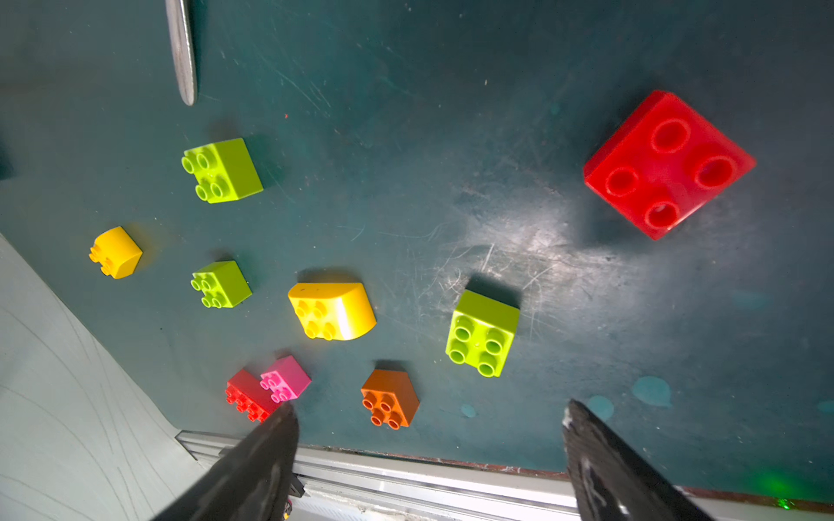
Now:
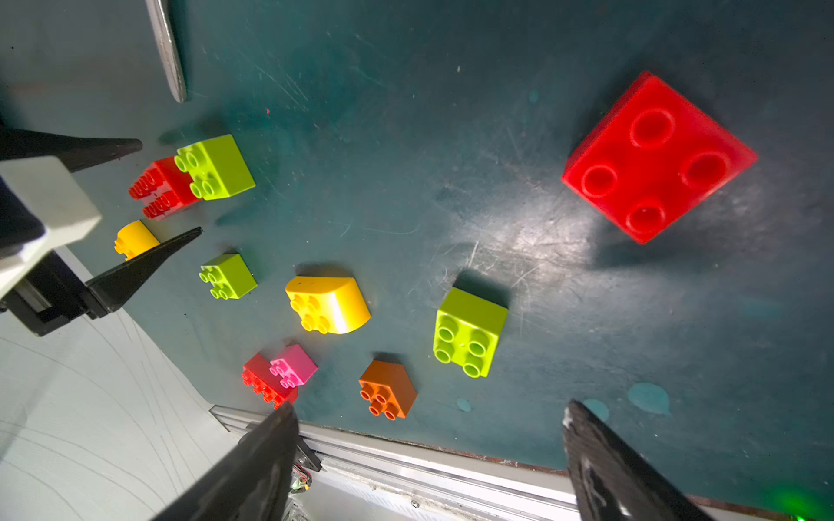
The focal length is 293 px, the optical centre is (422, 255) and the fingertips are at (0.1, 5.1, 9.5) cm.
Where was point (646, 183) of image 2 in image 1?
[663, 184]
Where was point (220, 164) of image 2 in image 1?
[230, 166]
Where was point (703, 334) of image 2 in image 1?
[702, 326]
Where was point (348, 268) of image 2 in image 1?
[355, 274]
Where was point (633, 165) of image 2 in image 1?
[652, 168]
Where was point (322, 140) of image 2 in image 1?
[342, 146]
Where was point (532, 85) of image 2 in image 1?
[554, 99]
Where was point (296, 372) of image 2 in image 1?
[289, 385]
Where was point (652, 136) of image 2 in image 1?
[669, 143]
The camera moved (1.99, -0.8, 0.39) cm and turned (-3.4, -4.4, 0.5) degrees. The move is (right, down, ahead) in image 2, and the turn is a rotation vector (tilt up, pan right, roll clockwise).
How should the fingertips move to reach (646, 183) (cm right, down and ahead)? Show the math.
Same point in image 1: (663, 184)
Lens distortion: small
Corrected for the turn = (663, 184) rotated by (3.4, 4.4, -0.5) degrees = (707, 157)
Shift in x = 707 - 646 = 61 px
Pixels from centre = 707 - 422 = 285 px
Depth = (focal length * move right - pixels from centre * move ahead) / shift = (293 * 1.99 - 285 * 0.39) / 61 = (583.07 - 111.15) / 61 = 471.92 / 61 = 7.7 cm
Right of the camera = (x - centre x) * depth / focal length = (646 - 422) * 7.7 / 293 = 5.9 cm
Down from the camera = (y - centre y) * depth / focal length = (183 - 255) * 7.7 / 293 = -1.9 cm
From the fingertips = (right, down, depth) - fingertips = (5.9, -1.9, 7.7) - (0.1, 5.1, 9.5) = (5.8, -7.0, -1.8) cm
Between the fingers? no
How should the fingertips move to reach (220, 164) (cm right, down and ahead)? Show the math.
Same point in image 1: (230, 166)
Lens distortion: small
Corrected for the turn = (230, 166) rotated by (3.4, 4.4, -0.5) degrees = (257, 153)
Shift in x = 257 - 220 = 37 px
Pixels from centre = 257 - 422 = -165 px
Depth = (focal length * move right - pixels from centre * move ahead) / shift = (293 * 1.99 - (-165) * 0.39) / 37 = (583.07 - (-64.35)) / 37 = 647.42 / 37 = 17.5 cm
Right of the camera: about -12.2 cm
Down from the camera: about -5.1 cm
From the fingertips = (right, down, depth) - fingertips = (-12.2, -5.1, 17.5) - (0.1, 5.1, 9.5) = (-12.3, -10.2, 8.0) cm
Between the fingers? no
